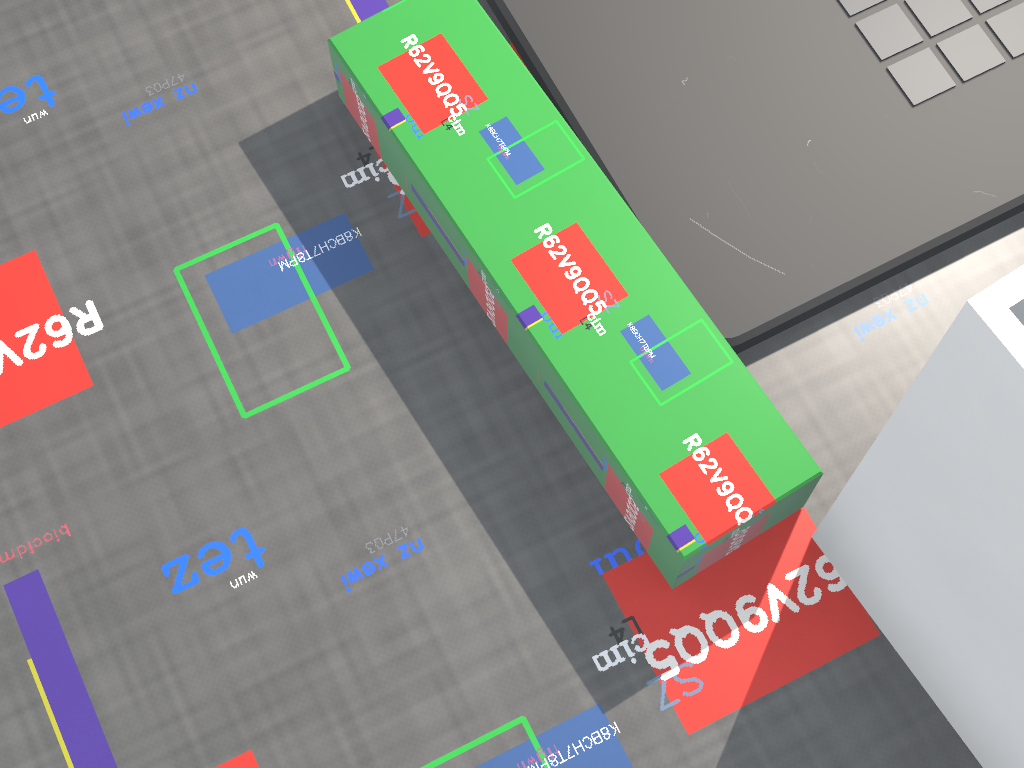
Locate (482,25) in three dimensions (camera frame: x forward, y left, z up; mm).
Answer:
(473, 9, 111)

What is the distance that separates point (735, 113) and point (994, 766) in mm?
212

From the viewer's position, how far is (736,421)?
42.6cm

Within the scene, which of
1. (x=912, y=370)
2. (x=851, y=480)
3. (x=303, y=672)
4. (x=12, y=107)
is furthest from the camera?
(x=12, y=107)

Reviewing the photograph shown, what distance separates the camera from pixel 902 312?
0.475 metres

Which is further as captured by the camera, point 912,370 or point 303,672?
point 912,370

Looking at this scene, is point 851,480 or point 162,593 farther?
point 162,593

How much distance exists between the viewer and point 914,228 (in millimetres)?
472

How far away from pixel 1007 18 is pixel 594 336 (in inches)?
7.25

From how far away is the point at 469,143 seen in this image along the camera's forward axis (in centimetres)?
45.8

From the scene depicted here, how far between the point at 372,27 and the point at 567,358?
0.125 m

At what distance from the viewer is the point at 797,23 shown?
1.636 ft

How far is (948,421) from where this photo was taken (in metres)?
0.326

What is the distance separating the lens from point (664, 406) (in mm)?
428

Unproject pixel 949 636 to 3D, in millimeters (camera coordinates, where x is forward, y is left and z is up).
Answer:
(394, -113, -65)

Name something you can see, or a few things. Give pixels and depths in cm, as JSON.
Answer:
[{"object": "box", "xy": [573, 284], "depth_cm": 44.1}]

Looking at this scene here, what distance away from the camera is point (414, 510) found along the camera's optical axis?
1.487ft

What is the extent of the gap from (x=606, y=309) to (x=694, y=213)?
56 millimetres
